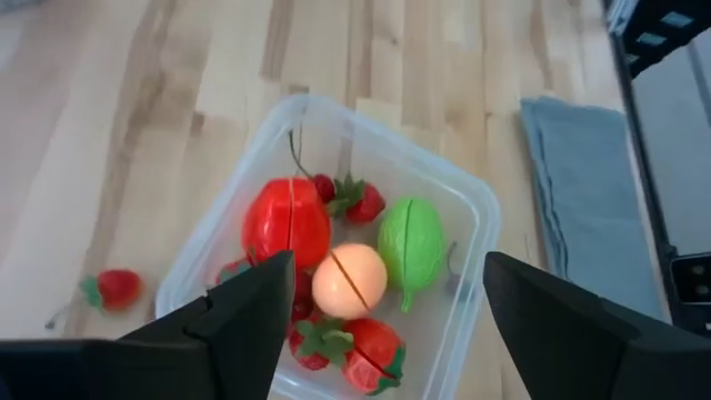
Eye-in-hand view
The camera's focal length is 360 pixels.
Q1. does the gripper need to shift right to line up with the peach-yellow ball at [349, 281]
A1. no

Q2. does the gripper need to shift right to line up with the lone strawberry at [113, 288]
A2. no

Q3. How far must the end effector move forward until its tips are level with the lone strawberry at [113, 288]?
A3. 9.2 cm

